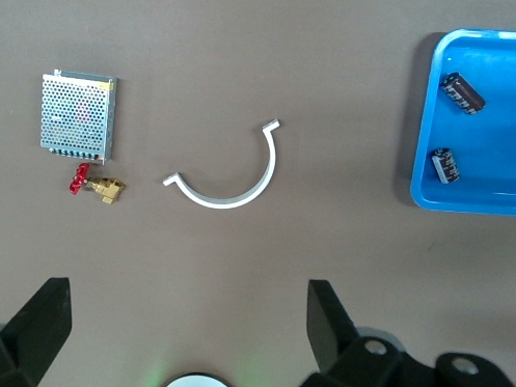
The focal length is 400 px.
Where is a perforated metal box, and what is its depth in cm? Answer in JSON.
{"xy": [78, 101], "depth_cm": 58.6}
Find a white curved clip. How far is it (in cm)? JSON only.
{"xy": [246, 197], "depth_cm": 62.1}
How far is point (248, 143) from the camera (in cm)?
62.3
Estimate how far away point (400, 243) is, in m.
0.65
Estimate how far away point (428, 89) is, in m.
0.56
